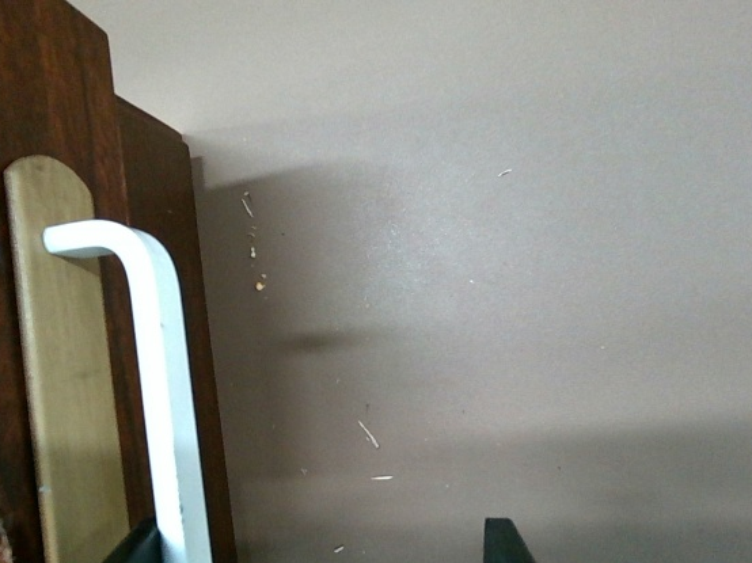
- Depth of the handle from the viewer (cm)?
- It's about 14.7 centimeters away.
- Given the wrist camera frame, should the end effector be moved up or down to point directly at the handle?
- Camera frame says up.
- Give the horizontal offset in the image from the fingertips to the handle. Use cm.
- 6.6 centimeters left to line up with the handle.
